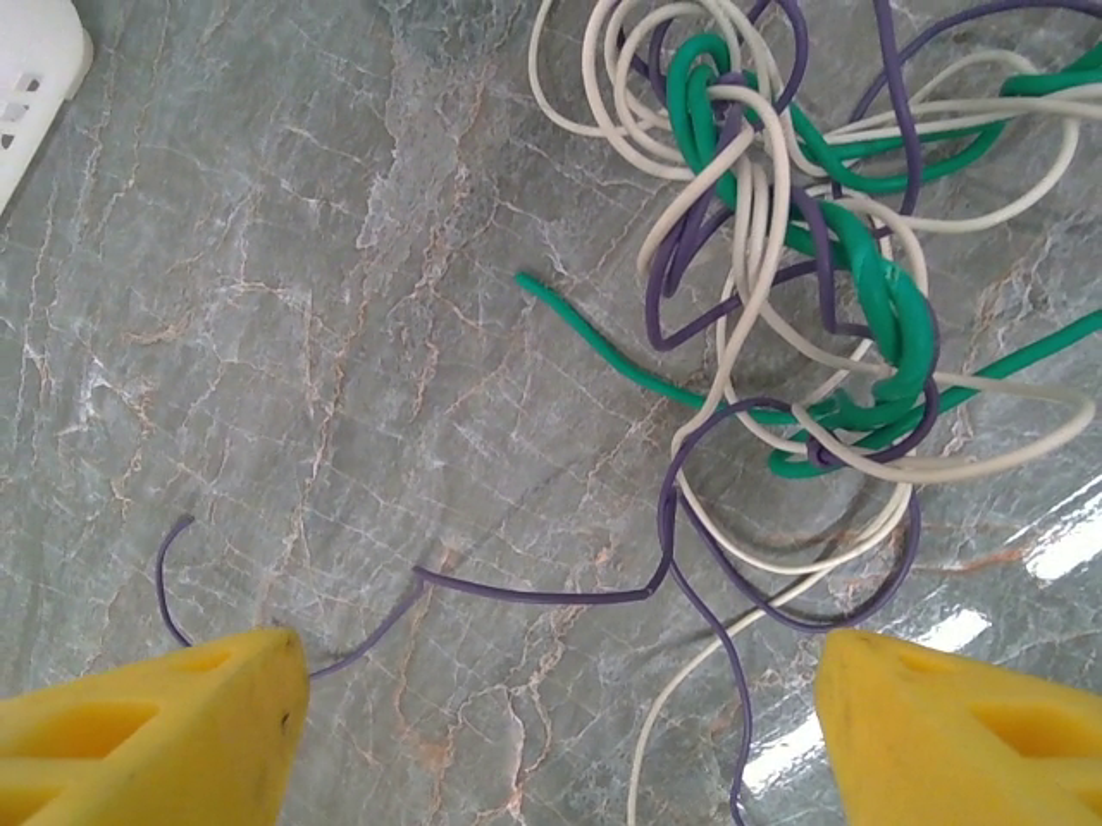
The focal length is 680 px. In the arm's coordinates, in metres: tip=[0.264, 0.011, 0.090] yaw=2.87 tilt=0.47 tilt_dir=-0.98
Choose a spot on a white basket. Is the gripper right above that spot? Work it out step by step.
White basket: pixel (43, 38)
Spot straight below the gripper: (672, 506)
Gap right in the image ≈ -0.167 m
Gap up in the image ≈ 0.120 m
Image right, in the arm's axes = (cos(yaw), sin(yaw)) = (cos(2.87), sin(2.87)) = (-0.963, 0.268)
Image up, in the arm's axes = (-sin(yaw), cos(yaw)) = (-0.268, -0.963)
Move = gap right * image right + gap up * image up = -0.167 * (-0.963, 0.268) + 0.120 * (-0.268, -0.963) = (0.129, -0.160) m
Target = tip + move = (0.264, 0.011) + (0.129, -0.160) = (0.393, -0.149) m
Length of the move = sqrt(0.129^2 + (-0.160)^2) = 0.206 m
Lined up (within 0.02 m)? 0.206 >= 0.02, so no
